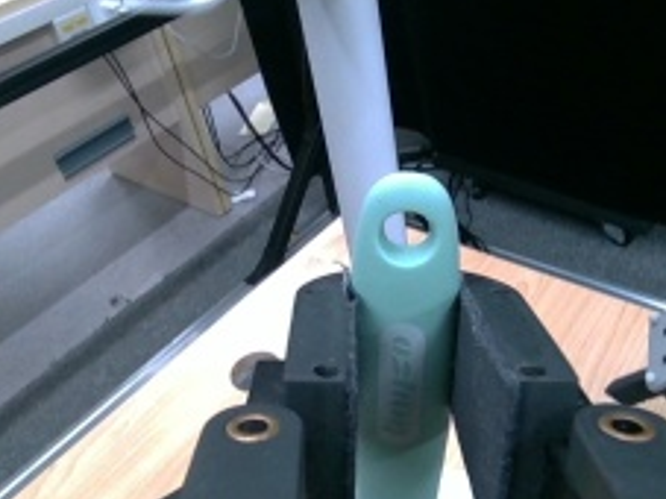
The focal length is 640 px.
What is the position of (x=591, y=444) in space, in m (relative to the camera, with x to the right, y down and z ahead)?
(0.027, 0.021, 0.066)

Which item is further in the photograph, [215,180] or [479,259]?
[215,180]

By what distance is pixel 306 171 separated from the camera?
1.613 meters

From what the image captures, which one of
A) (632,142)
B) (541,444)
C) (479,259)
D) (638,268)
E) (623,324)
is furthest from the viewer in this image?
(638,268)

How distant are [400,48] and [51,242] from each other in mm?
1186

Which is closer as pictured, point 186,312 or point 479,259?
point 479,259

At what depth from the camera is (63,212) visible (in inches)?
81.92

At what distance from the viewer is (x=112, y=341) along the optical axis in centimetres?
157.3

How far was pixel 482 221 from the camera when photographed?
5.743ft

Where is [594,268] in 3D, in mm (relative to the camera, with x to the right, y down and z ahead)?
(632, 47, 1535)

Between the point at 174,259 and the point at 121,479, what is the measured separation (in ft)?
4.247

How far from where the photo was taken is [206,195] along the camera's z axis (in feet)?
6.267

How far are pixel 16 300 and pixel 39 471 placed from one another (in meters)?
0.623

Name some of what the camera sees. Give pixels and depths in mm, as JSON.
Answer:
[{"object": "pale green spatula", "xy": [397, 380], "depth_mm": 110}]

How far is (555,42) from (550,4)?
81 mm

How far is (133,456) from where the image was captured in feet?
1.790

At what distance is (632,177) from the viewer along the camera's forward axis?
144.7cm

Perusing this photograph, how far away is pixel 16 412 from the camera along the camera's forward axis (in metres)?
1.439
